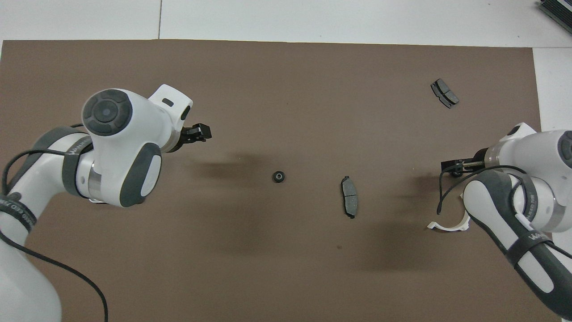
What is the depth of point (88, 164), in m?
0.456
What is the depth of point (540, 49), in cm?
93.4
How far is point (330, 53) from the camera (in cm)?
92.6
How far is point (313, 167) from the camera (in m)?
0.882
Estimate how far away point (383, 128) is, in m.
0.893
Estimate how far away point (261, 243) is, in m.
0.851
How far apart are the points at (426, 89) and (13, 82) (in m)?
1.231
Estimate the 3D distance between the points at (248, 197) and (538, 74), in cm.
94.3
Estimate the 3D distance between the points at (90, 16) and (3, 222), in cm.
79.2
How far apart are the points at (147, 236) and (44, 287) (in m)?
0.491
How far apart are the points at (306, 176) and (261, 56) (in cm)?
38.8
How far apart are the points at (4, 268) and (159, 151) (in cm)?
24.2
